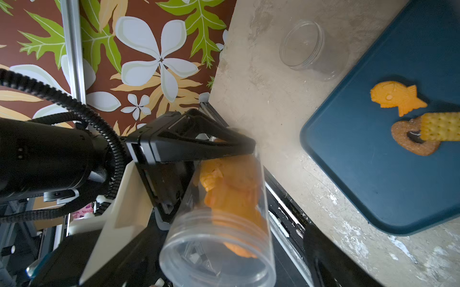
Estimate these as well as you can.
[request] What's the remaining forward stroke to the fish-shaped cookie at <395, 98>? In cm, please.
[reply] Roughly 17.5 cm ahead of the tips.
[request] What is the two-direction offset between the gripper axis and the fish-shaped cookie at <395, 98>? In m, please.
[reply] It's 0.239 m to the right and 0.038 m up.
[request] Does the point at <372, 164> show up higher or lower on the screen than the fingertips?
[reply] In the picture, the point at <372, 164> appears higher than the fingertips.
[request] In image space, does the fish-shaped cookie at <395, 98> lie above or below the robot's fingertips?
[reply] The fish-shaped cookie at <395, 98> appears above the robot's fingertips in the shot.
